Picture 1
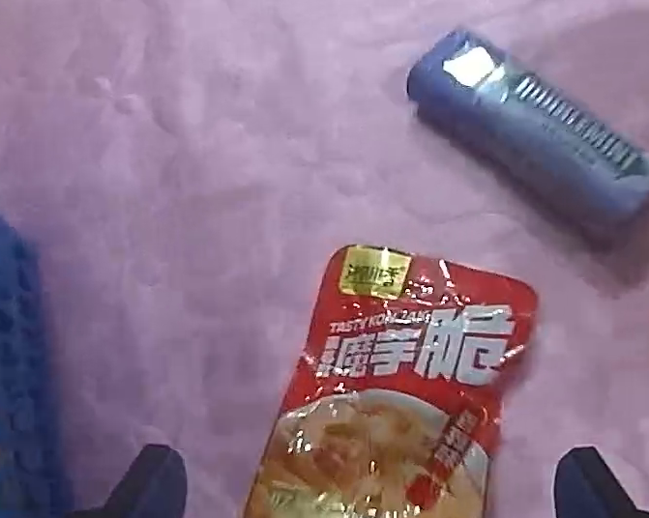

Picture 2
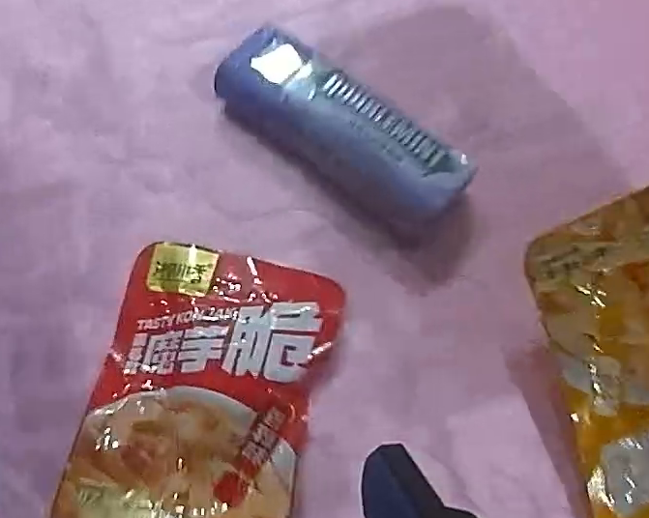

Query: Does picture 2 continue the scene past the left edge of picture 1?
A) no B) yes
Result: A)
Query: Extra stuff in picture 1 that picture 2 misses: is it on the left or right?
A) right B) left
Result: B)
